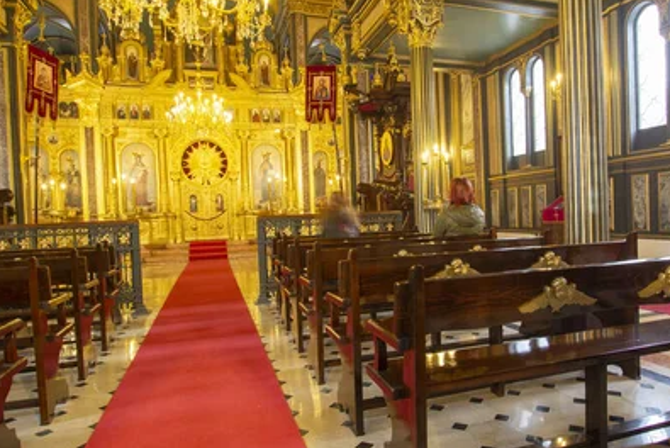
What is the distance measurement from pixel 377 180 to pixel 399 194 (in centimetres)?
110

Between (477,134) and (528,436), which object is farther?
(477,134)

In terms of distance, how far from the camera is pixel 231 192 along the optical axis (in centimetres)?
2163

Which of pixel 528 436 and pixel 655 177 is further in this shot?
pixel 655 177

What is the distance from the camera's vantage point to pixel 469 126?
1632cm

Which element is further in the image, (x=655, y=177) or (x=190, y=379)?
(x=655, y=177)

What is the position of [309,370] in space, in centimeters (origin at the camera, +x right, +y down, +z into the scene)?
(-23, 139, 484)

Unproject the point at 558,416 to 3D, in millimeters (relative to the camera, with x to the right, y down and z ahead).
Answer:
(1584, 1358, 3442)

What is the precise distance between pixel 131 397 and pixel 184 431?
100 centimetres

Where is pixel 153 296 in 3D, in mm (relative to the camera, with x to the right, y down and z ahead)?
(-3416, 1375, 9959)

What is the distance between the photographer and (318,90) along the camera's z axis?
12.5 meters

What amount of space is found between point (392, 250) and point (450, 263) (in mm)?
1292

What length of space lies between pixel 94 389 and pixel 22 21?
11.5 metres

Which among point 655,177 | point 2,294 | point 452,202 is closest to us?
point 2,294

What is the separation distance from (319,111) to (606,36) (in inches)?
261

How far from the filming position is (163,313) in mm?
8027

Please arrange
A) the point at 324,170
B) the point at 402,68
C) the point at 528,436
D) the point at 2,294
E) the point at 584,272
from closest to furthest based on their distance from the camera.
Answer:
1. the point at 584,272
2. the point at 528,436
3. the point at 2,294
4. the point at 402,68
5. the point at 324,170

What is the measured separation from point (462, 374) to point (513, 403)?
1.56m

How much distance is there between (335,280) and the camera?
17.5 feet

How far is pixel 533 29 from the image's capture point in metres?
12.2

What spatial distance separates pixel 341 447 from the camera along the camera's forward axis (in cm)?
323

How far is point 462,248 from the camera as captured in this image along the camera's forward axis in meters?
5.15

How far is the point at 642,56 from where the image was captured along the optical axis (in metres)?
9.39
